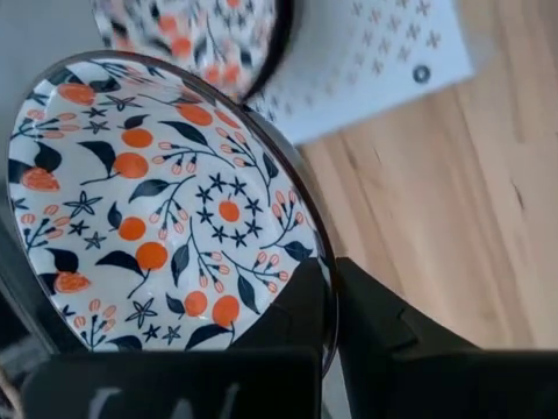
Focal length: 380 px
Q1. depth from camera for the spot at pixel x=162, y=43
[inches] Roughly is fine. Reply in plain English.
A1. That's 9 in.

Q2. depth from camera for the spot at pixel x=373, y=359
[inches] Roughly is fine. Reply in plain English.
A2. That's 3 in.

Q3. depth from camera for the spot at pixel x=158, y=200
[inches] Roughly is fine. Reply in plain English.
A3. That's 6 in.

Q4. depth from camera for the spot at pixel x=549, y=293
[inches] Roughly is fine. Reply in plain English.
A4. That's 13 in.

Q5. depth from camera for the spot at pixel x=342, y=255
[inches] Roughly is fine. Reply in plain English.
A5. That's 17 in.

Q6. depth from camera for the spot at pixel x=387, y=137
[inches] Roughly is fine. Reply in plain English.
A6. That's 14 in.

